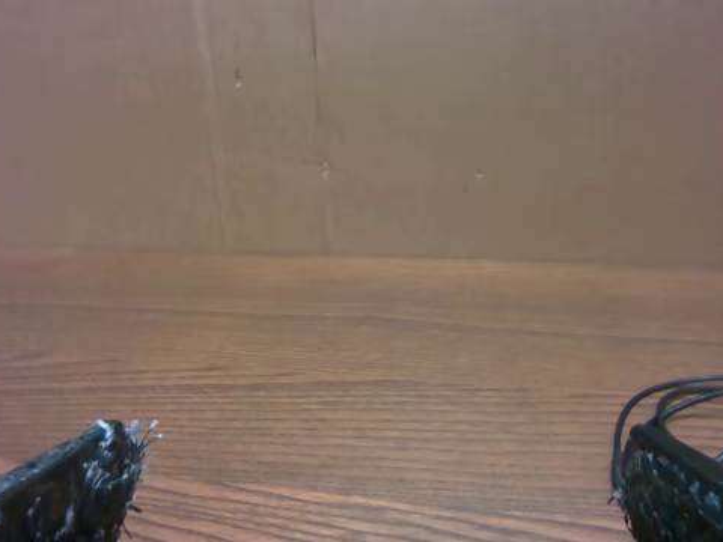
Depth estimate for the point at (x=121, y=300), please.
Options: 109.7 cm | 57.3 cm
57.3 cm
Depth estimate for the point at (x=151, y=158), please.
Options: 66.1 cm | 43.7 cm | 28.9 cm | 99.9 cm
66.1 cm
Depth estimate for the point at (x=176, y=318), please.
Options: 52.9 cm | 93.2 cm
52.9 cm
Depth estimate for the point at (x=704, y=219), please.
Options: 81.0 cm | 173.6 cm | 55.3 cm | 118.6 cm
55.3 cm
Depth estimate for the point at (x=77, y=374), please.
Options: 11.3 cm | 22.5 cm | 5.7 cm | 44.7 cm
44.7 cm
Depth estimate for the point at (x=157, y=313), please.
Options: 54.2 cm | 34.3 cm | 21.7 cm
54.2 cm
